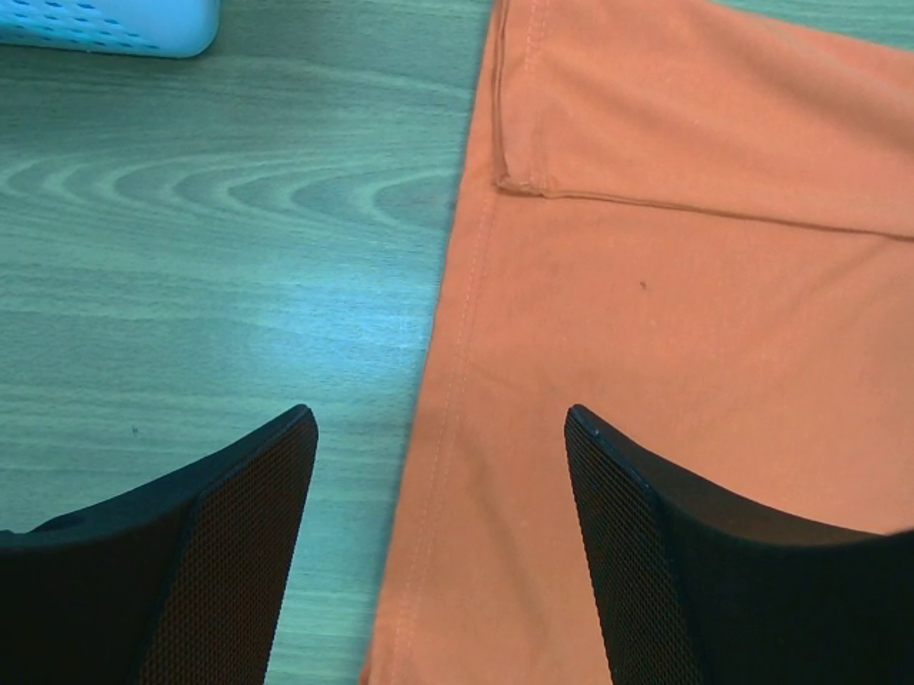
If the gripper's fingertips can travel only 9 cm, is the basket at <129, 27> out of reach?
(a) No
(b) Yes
(b)
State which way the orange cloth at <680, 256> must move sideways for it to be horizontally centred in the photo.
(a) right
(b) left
(b)
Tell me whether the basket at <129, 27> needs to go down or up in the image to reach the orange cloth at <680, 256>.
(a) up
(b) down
(b)
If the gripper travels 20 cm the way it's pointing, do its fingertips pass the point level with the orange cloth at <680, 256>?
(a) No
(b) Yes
(b)
